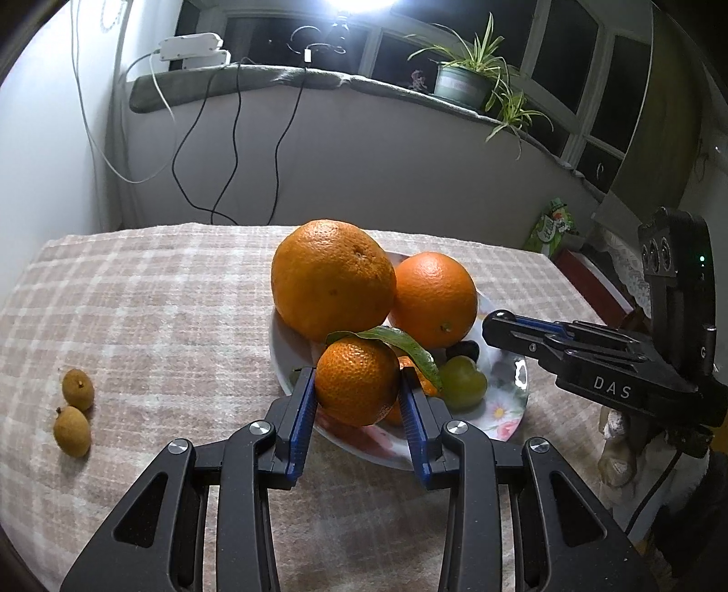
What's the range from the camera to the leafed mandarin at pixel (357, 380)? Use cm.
It's about 10 cm away.
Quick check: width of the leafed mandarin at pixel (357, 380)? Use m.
It's about 0.03 m across.
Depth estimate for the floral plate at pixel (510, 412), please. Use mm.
Around 145 mm.
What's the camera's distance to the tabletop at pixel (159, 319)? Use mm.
Looks like 171 mm.
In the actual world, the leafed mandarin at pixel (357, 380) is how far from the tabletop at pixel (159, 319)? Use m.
0.16 m or so.
